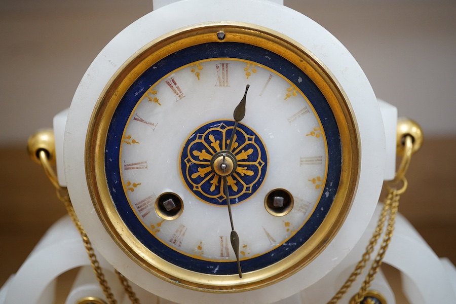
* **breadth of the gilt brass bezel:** 115 mm
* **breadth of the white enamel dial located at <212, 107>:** 90 mm
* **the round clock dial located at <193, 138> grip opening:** 116 mm
